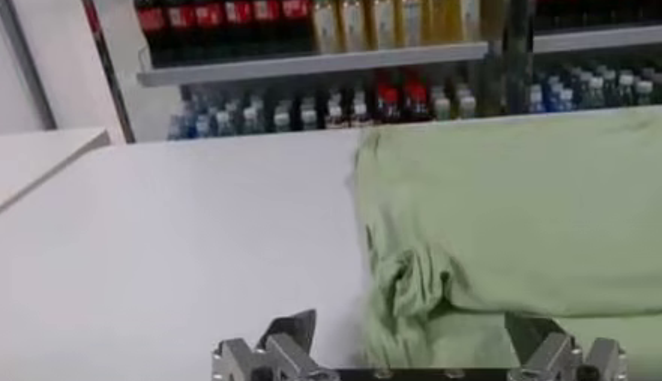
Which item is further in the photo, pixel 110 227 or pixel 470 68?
pixel 470 68

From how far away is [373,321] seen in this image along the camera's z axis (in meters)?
0.244

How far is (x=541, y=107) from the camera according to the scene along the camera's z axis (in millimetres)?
1324

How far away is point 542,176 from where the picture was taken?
1.223ft

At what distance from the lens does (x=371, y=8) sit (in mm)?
1262

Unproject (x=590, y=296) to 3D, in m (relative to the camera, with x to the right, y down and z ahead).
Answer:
(0.136, 0.055, 0.245)

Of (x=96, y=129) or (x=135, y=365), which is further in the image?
(x=96, y=129)

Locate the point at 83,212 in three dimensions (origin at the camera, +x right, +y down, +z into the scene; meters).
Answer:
(-0.192, 0.017, 0.405)

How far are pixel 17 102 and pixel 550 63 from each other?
2038 millimetres

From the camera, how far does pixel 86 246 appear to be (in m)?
0.354

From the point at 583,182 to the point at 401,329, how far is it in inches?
8.04

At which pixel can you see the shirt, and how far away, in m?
[416, 288], 0.243 m

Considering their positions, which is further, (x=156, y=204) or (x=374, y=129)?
(x=374, y=129)

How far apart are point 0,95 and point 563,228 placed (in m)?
2.356

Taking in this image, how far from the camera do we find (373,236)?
0.316m

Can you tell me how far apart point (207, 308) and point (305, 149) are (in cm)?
22.8

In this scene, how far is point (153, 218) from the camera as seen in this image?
0.380 meters

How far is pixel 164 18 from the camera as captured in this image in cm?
130.4
